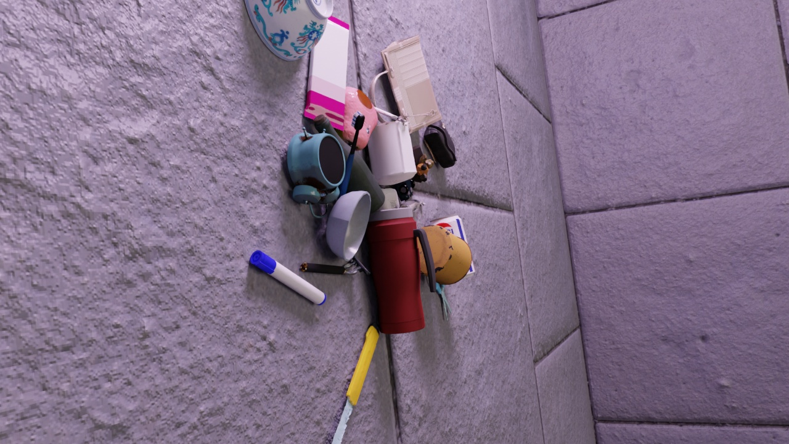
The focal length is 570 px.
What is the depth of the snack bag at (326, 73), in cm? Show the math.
Edge pixels: (339, 19), (333, 127)
Physical span parallel to the image plane ≈ 16.7 cm
Apparent span = √((339 - 333)² + (127 - 19)²) = 108 px
Distance = focal length · physical span / apparent span = 570 · 16.7 / 108 = 88.1 cm
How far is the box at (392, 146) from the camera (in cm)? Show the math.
Edge pixels: (376, 108), (390, 185)
Physical span parallel to the image plane ≈ 13.8 cm
Apparent span = √((390 - 376)² + (185 - 108)²) = 78 px
Distance = focal length · physical span / apparent span = 570 · 13.8 / 78 = 100.8 cm
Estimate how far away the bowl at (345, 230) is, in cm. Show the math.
Edge pixels: (363, 190), (340, 258)
Physical span parallel to the image plane ≈ 10.5 cm
Apparent span = √((363 - 340)² + (258 - 190)²) = 72 px
Distance = focal length · physical span / apparent span = 570 · 10.5 / 72 = 83.1 cm
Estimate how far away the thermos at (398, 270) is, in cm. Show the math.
Edge pixels: (390, 209), (406, 333)
Physical span parallel to the image plane ≈ 20.6 cm
Apparent span = √((406 - 390)² + (333 - 209)²) = 125 px
Distance = focal length · physical span / apparent span = 570 · 20.6 / 125 = 93.9 cm
